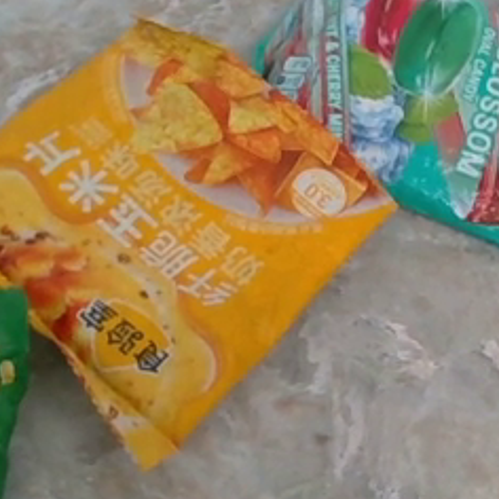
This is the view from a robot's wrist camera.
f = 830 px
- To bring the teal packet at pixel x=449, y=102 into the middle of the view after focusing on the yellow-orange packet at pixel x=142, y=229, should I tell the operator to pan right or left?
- Right.
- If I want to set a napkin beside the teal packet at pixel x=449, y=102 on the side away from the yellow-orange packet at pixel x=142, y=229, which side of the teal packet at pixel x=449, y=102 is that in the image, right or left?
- Right.
